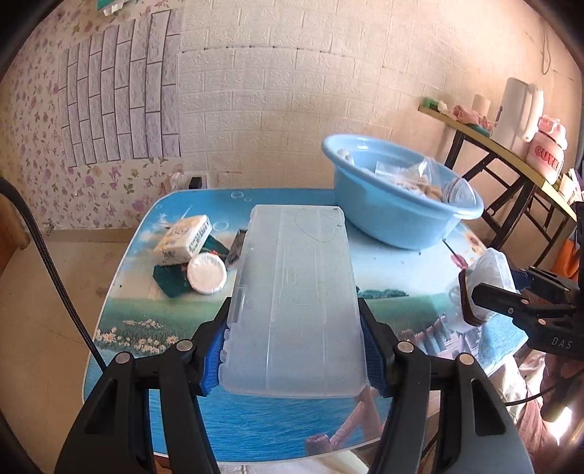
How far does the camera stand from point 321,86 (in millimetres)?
601

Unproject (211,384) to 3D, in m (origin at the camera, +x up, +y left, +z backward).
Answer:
(-0.052, 0.030, -0.066)

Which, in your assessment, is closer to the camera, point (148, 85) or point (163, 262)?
point (163, 262)

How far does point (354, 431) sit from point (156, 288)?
0.702 feet

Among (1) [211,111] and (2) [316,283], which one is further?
(1) [211,111]

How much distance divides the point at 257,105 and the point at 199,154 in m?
0.276

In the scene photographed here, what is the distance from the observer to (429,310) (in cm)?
20.0

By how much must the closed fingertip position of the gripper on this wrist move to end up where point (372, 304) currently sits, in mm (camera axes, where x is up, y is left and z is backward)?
(-24, -77, -73)

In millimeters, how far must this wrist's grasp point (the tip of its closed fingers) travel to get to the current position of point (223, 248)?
132

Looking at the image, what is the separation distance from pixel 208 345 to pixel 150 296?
0.492 ft

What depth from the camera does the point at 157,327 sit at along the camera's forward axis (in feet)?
0.521

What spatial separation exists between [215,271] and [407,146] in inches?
34.88

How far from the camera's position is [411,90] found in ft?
1.971

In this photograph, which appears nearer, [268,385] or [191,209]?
[268,385]

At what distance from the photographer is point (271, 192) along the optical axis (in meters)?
0.348

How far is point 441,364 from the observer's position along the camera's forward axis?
0.063m

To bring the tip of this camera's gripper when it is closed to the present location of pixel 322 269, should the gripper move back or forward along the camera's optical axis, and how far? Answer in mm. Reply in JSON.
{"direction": "back", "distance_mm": 20}

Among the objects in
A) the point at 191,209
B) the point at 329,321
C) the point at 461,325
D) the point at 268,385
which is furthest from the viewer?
the point at 191,209

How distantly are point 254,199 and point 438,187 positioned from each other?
0.290 meters

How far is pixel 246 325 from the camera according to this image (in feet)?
0.288

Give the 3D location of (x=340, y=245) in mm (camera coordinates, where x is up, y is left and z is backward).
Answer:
(-1, -26, -124)

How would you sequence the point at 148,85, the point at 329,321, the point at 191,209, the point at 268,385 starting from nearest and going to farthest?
the point at 268,385 < the point at 329,321 < the point at 191,209 < the point at 148,85

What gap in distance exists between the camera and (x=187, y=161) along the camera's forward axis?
730 millimetres

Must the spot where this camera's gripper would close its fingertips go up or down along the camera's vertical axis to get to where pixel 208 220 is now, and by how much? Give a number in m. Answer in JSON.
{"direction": "up", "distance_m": 0.061}

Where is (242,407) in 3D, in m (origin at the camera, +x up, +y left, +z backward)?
(-0.115, 0.036, -0.123)

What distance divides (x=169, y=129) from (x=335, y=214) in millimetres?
782

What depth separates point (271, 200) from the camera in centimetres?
33.1
